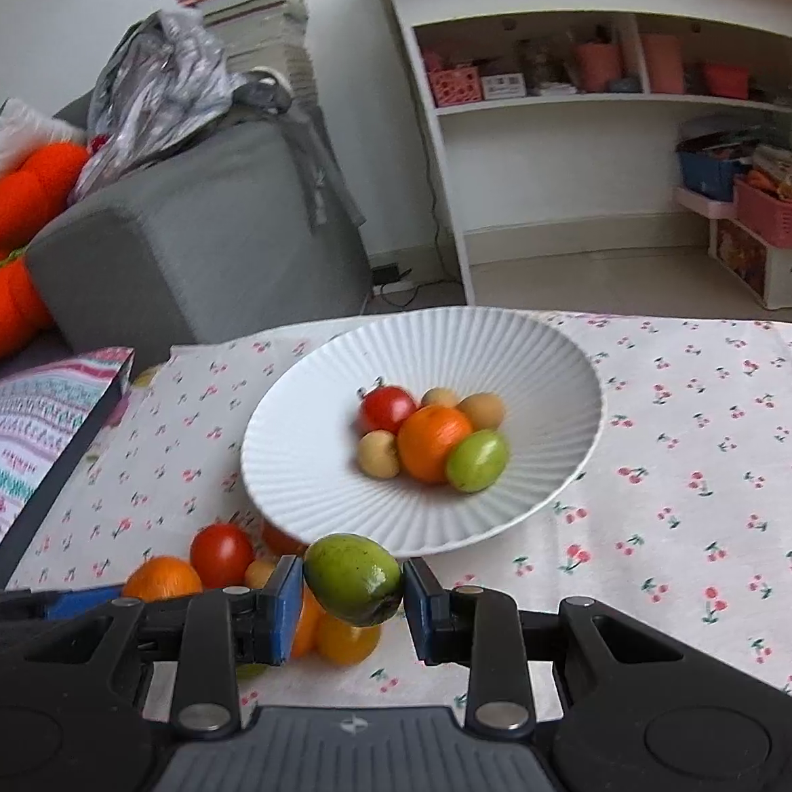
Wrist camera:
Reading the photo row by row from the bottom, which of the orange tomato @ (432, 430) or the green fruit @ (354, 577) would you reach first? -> the green fruit
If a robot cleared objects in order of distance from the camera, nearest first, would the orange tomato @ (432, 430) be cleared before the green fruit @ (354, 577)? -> no
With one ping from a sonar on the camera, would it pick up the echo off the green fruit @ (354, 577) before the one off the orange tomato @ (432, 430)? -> yes
